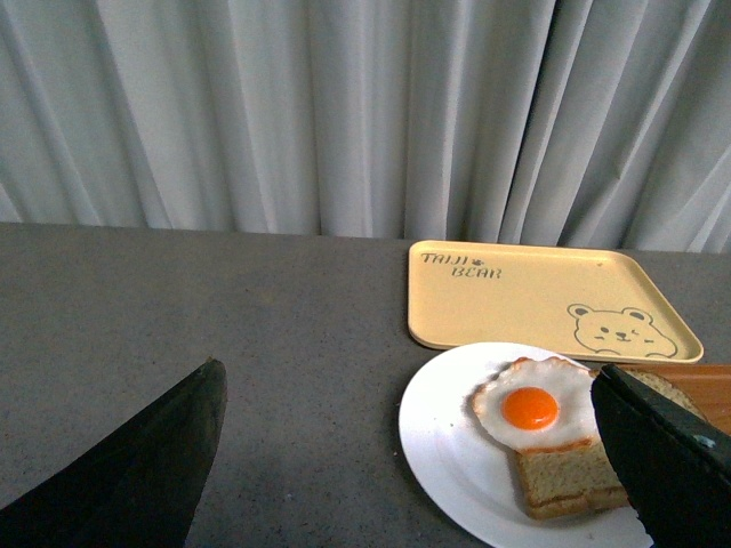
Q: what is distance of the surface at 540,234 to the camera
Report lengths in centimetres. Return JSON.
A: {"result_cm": 66.7}
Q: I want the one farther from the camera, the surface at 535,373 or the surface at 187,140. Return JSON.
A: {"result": "surface at 187,140"}
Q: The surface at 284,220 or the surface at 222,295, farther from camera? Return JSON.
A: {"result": "surface at 284,220"}
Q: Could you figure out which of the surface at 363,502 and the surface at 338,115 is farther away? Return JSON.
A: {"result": "surface at 338,115"}
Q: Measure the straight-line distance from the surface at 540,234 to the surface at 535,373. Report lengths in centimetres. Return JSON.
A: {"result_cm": 32.6}
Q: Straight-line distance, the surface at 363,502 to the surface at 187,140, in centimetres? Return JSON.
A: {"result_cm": 54.2}
